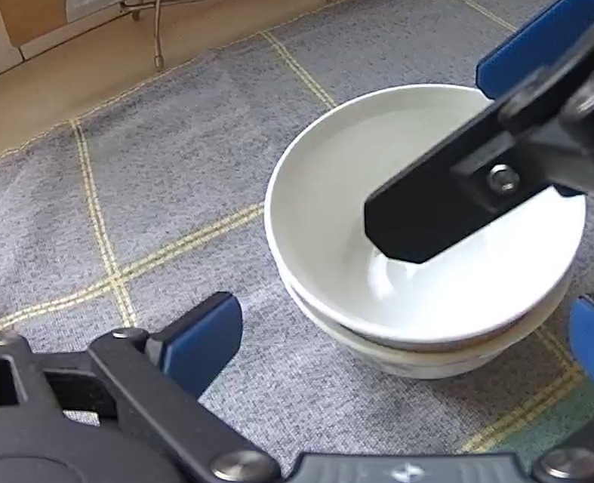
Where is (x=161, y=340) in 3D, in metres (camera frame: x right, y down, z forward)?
(-0.027, 0.020, 0.109)

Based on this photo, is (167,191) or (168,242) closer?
(168,242)

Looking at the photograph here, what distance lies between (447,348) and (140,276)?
0.559 ft

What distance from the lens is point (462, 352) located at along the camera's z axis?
15.4cm

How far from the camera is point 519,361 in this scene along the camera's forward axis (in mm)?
212

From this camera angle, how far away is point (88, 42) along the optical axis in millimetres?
441

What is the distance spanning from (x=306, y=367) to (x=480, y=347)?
9.2 centimetres

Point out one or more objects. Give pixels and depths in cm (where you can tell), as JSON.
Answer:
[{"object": "grey checked mat", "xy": [171, 188], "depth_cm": 30.9}, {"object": "white bowl", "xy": [413, 263]}]

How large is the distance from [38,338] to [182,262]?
8.4 centimetres

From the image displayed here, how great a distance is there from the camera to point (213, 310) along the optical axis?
129 mm

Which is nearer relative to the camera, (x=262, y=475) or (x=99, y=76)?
(x=262, y=475)

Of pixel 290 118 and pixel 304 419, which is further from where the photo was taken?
pixel 290 118

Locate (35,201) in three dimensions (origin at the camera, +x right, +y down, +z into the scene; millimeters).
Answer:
(-161, -19, 317)

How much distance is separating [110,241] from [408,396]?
0.568 ft

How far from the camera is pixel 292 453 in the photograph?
20.7 centimetres

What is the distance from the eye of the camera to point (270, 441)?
21.2cm

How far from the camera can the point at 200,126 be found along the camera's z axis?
335mm

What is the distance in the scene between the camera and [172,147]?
0.329 meters
